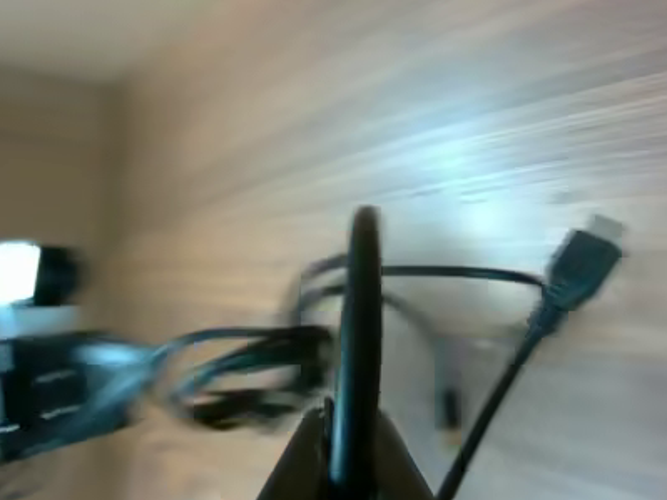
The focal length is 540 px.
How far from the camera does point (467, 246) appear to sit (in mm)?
386

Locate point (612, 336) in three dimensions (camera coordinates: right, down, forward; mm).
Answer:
(161, 50, 308)

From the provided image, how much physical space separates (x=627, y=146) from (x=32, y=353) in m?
0.364

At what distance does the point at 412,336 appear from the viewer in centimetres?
42.9

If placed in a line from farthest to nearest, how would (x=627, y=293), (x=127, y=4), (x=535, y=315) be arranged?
(x=127, y=4)
(x=535, y=315)
(x=627, y=293)

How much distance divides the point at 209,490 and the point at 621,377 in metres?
0.572

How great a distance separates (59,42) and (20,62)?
11.3cm

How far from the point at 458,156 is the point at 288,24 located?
0.878 feet

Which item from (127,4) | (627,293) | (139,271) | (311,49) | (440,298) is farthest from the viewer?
(139,271)

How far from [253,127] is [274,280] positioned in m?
0.173

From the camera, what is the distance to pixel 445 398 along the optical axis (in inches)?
15.94

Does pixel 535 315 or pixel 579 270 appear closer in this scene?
pixel 579 270

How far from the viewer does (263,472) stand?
608 millimetres

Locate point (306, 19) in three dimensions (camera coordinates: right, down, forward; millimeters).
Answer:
(-26, -226, 526)

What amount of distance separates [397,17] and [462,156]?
136 millimetres

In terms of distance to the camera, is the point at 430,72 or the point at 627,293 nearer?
the point at 627,293

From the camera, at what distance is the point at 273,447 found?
59.1cm

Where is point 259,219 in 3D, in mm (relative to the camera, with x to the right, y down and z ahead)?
(-80, -33, 598)

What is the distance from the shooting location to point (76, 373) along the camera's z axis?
32.4 cm

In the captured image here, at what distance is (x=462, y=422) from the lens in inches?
15.47

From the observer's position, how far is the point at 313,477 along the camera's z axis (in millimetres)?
69

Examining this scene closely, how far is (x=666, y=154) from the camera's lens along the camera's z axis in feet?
0.929

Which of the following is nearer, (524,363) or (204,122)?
(524,363)
